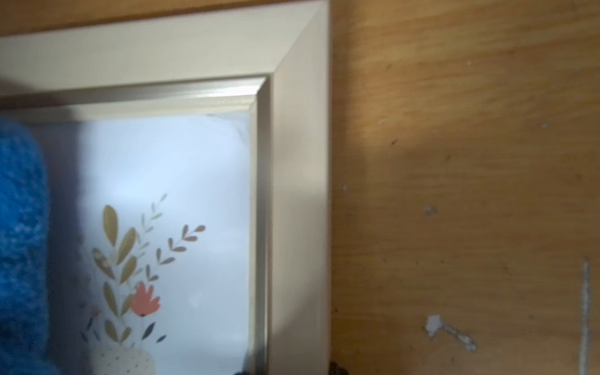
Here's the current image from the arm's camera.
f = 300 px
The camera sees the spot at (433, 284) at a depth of 96 millimetres.
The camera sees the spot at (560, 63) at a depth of 100 millimetres.
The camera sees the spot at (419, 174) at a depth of 100 millimetres.
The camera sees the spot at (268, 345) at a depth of 79 millimetres.
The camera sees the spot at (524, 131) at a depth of 99 millimetres.
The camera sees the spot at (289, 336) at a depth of 79 millimetres.
